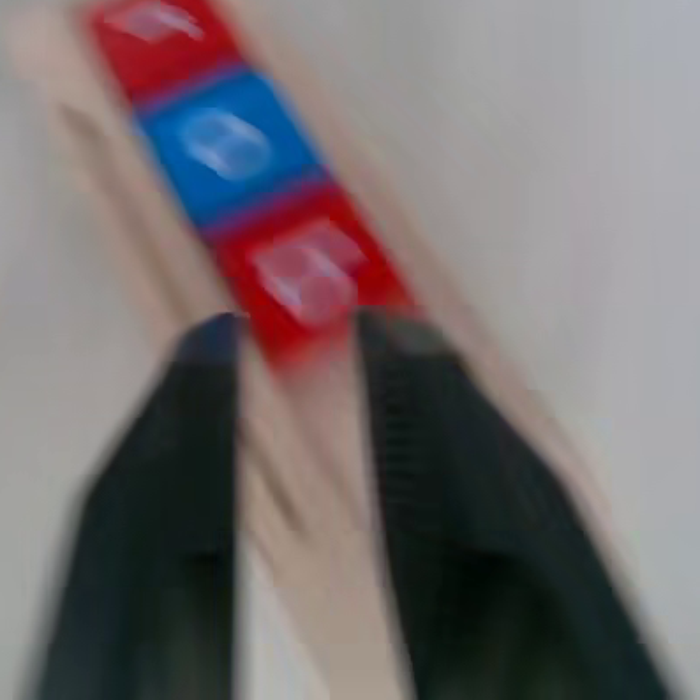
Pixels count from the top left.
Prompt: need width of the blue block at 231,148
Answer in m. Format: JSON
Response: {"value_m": 0.030}

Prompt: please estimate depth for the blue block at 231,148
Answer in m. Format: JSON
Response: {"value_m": 0.151}

